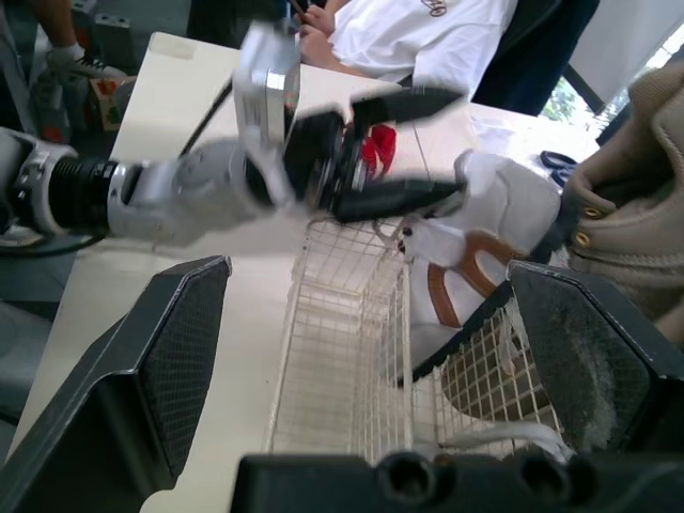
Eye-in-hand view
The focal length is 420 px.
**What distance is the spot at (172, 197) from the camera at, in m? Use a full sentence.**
The z-distance from the camera to the spot at (172, 197) is 0.268 meters.

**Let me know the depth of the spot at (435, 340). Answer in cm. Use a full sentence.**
The estimated depth of the spot at (435, 340) from the camera is 26.2 centimeters.

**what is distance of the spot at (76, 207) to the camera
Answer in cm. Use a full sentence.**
The range from the camera to the spot at (76, 207) is 27.6 centimeters.

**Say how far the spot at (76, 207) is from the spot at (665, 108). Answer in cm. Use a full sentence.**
The distance from the spot at (76, 207) to the spot at (665, 108) is 32.9 centimeters.

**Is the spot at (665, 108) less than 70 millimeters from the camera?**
No

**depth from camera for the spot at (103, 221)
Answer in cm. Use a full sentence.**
The distance from the camera to the spot at (103, 221) is 28.3 centimeters.

